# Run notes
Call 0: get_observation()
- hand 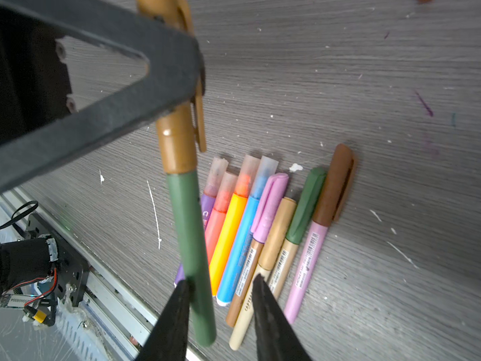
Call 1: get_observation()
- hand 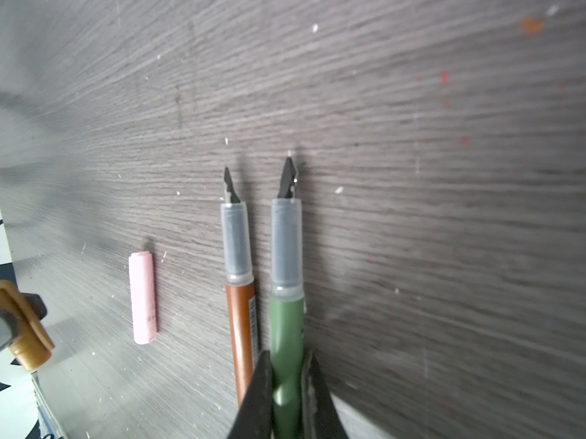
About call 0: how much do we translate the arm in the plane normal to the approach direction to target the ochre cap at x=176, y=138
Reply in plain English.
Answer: To point right at the ochre cap at x=176, y=138, I need to shift 0.015 m left and 0.059 m up.
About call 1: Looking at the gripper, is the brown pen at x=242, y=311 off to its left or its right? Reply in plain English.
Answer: Relative to my fingers, the brown pen at x=242, y=311 is on my left.
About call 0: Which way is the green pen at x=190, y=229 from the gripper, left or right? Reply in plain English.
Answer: Horizontally, the green pen at x=190, y=229 is offset from the gripper to the left.
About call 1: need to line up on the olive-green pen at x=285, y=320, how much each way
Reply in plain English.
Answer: Pointing the fingers straight at the olive-green pen at x=285, y=320 calls for a shift of 0.000 m right and 0.025 m up.
